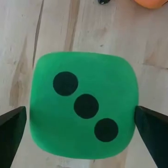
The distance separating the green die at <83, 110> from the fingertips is 0.2 inches.
